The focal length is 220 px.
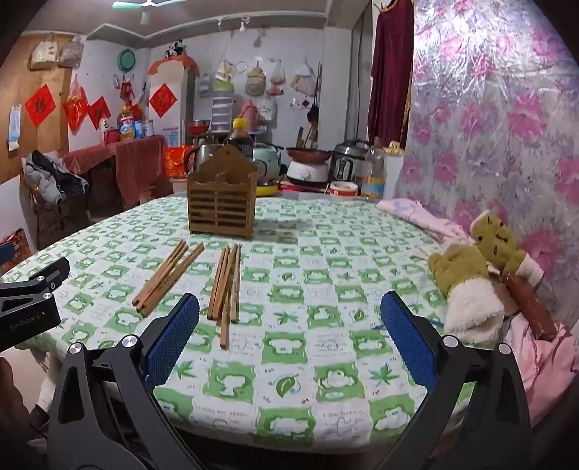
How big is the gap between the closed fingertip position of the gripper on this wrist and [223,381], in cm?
11.3

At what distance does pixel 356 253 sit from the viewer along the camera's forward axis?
0.429 m

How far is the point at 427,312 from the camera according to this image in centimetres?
25.5

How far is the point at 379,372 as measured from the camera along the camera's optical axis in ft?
0.560

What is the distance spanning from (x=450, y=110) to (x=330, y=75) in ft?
6.751

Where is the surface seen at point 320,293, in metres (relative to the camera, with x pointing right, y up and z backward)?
(0.042, -0.087, -0.302)

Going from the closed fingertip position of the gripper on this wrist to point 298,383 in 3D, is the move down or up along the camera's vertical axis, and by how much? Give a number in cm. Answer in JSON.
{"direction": "down", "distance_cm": 9.7}

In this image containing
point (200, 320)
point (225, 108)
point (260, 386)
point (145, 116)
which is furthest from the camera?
point (145, 116)

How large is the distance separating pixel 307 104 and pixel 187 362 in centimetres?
272.8

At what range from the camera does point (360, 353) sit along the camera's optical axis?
197 millimetres

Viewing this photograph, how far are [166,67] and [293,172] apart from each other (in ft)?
7.727

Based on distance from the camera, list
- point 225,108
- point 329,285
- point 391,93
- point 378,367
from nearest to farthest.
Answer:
point 378,367 → point 329,285 → point 391,93 → point 225,108

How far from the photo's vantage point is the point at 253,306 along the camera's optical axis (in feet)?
0.872

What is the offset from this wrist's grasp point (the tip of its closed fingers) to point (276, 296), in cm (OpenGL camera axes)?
(-1.9, -5.1, -16.0)

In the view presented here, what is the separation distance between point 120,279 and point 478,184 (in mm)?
784

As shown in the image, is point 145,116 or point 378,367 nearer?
point 378,367

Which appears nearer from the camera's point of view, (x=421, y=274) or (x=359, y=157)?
(x=421, y=274)

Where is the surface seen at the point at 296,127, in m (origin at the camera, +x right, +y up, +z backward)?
(0.083, 1.245, -2.478)

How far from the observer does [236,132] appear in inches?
19.37

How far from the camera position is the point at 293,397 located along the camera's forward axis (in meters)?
0.147

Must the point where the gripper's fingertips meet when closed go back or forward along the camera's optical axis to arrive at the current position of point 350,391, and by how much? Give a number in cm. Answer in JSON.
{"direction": "forward", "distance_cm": 2.4}

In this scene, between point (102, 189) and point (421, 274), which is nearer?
point (421, 274)

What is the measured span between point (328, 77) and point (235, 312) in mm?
2588

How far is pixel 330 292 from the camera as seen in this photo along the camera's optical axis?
0.303 metres

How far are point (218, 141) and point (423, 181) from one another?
2161mm

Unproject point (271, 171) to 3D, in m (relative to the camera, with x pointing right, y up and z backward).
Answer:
(-0.101, 0.321, -1.172)

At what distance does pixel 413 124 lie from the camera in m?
0.701
